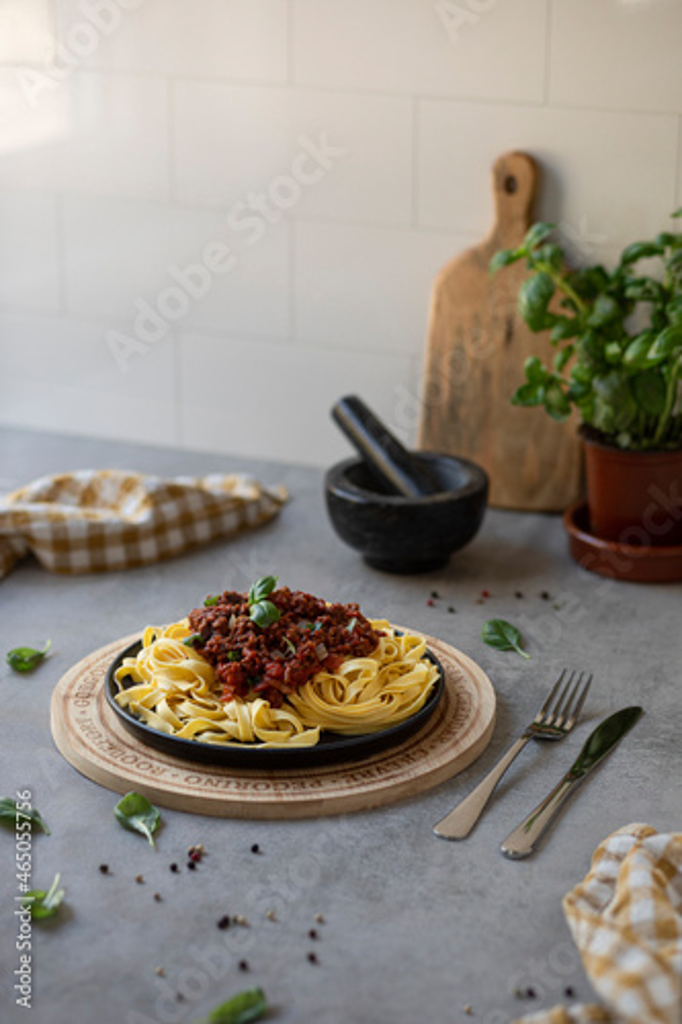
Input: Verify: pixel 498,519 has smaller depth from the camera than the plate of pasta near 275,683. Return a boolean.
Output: False
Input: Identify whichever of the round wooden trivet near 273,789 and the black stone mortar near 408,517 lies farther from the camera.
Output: Of the round wooden trivet near 273,789 and the black stone mortar near 408,517, the more distant from the viewpoint is the black stone mortar.
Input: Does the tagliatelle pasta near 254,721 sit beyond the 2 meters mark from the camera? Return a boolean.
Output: False
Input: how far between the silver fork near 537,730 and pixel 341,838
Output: The actual distance between the silver fork near 537,730 and pixel 341,838 is close to 0.19 meters.
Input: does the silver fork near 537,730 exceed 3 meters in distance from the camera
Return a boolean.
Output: False
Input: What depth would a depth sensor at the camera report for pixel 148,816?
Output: Looking through the camera, pixel 148,816 is about 1.28 meters away.
